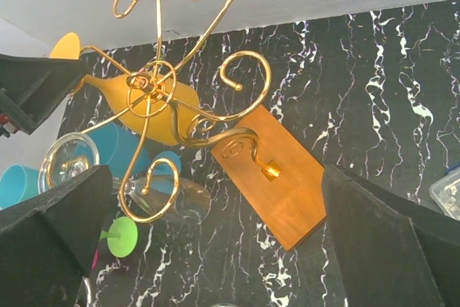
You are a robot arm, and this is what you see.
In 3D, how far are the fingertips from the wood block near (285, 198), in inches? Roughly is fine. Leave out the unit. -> 17
